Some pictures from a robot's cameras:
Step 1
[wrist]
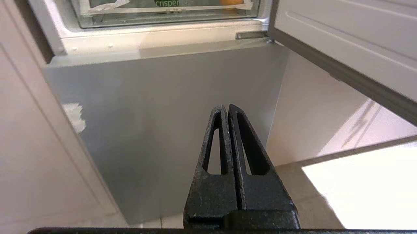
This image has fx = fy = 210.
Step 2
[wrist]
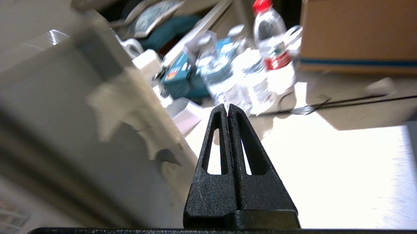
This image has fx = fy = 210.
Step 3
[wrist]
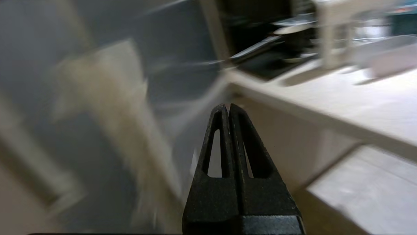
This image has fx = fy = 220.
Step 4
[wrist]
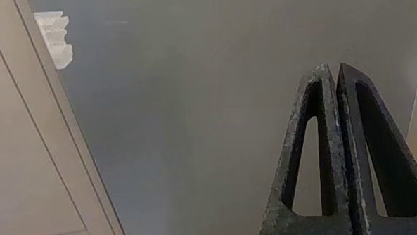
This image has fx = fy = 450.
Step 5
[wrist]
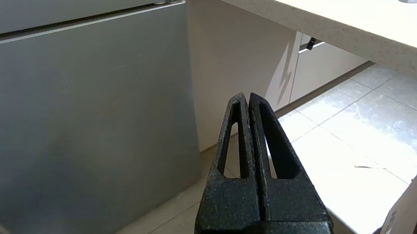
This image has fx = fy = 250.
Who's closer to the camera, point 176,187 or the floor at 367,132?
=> point 176,187
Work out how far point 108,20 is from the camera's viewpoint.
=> 561 mm
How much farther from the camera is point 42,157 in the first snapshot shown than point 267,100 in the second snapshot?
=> 181 mm
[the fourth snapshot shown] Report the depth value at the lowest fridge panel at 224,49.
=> 699 mm
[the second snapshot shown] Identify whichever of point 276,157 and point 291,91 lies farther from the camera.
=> point 291,91
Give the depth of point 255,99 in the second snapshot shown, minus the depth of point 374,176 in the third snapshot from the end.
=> -791 mm
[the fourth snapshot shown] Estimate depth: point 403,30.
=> 712 mm
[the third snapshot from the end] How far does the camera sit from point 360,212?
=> 1120 mm
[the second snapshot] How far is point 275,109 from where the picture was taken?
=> 479 mm
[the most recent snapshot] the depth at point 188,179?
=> 1085 mm
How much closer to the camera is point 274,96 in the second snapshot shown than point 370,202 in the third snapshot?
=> 638 mm
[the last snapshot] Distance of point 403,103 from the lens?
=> 1581 mm
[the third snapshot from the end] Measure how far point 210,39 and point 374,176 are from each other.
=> 1274 mm
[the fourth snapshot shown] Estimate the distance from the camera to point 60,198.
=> 980 mm
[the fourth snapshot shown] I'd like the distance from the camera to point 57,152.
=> 901 mm
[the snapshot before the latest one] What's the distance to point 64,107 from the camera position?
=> 836 mm
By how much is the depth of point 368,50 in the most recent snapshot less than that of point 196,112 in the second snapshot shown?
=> 234 mm
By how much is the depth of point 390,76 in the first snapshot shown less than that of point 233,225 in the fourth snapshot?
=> 698 mm
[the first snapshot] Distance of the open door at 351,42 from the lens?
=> 328 mm
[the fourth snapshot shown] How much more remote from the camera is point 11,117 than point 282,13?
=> 172 mm
